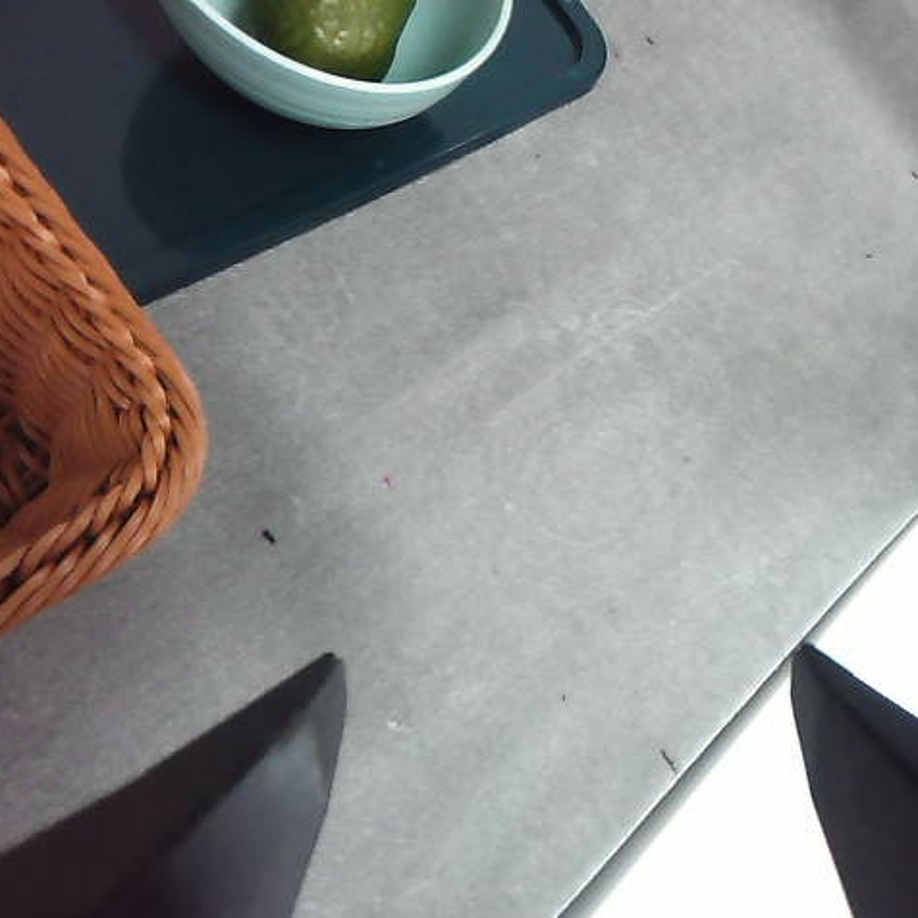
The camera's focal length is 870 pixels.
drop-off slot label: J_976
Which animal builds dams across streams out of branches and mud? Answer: The beaver
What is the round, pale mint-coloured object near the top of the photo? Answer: It is a bowl.
In this picture, the spot at (355, 99) is left of the gripper or right? Return JSON. Answer: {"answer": "left"}
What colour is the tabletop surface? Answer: The tabletop surface is grey.
What translation, sideways and vertical only, points the jaws at the avocado at (336, 29) in centimeters? Return JSON. Positive means left and up. Answer: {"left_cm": 8.1, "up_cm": 10.4}
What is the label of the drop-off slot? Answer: J_976
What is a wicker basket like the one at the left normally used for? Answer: Holding or carrying things
